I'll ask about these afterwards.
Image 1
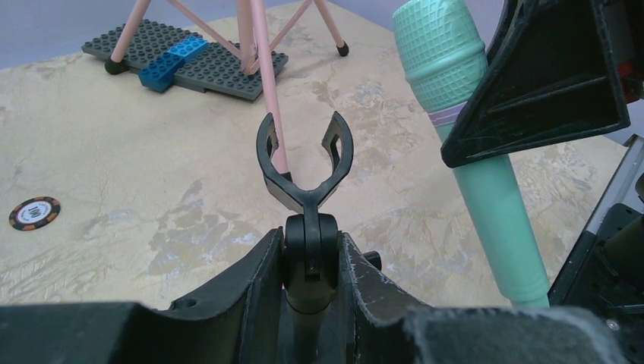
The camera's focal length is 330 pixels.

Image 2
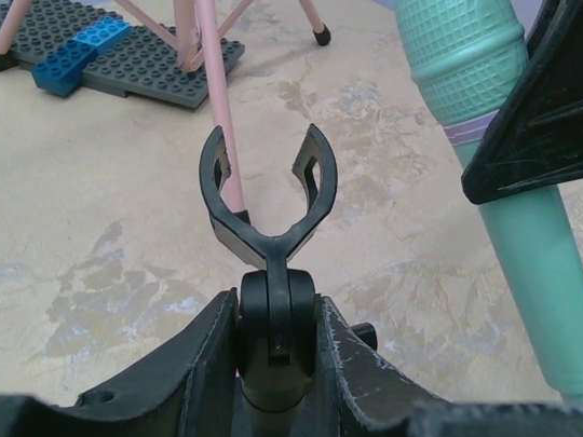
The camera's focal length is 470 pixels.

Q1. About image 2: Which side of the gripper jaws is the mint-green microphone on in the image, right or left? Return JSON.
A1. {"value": "right"}

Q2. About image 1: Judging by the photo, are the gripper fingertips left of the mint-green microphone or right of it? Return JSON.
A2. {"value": "left"}

